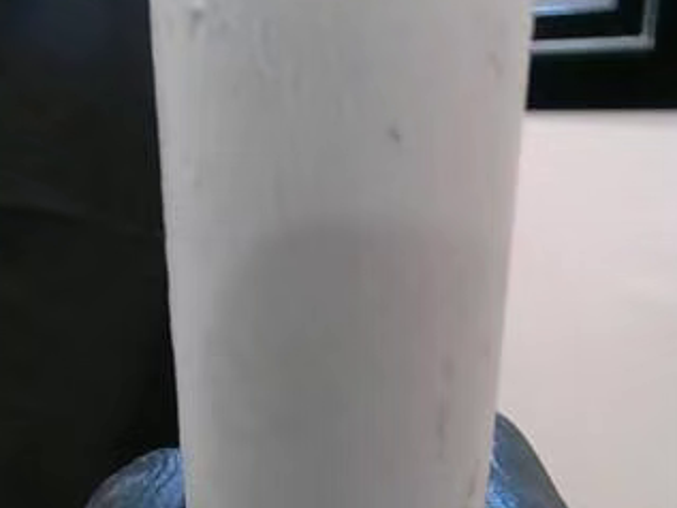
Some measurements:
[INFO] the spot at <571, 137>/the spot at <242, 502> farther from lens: the spot at <571, 137>
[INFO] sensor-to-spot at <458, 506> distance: 0.06 m
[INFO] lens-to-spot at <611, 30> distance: 0.52 m
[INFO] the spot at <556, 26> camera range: 0.53 m
